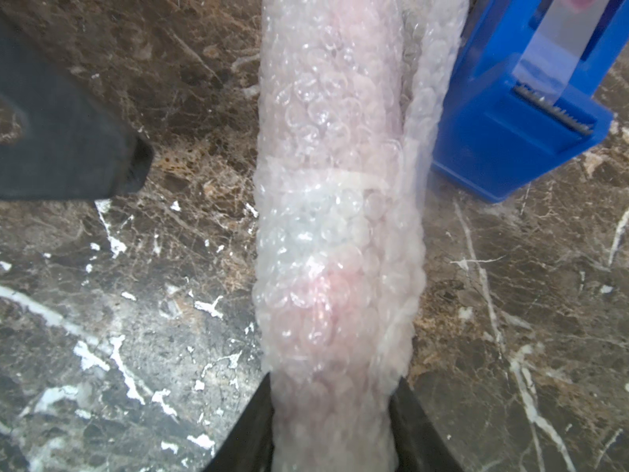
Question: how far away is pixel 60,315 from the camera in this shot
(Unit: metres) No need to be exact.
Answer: I'd estimate 0.14 metres.

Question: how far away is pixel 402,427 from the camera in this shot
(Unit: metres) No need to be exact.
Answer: I'd estimate 0.07 metres.

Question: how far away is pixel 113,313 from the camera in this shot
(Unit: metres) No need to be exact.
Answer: I'd estimate 0.14 metres.

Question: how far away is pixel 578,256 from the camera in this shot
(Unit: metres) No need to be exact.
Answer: I'd estimate 0.15 metres.

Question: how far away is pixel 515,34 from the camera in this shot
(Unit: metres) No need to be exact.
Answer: I'd estimate 0.11 metres.

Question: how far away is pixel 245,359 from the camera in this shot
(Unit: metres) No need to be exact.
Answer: I'd estimate 0.14 metres.

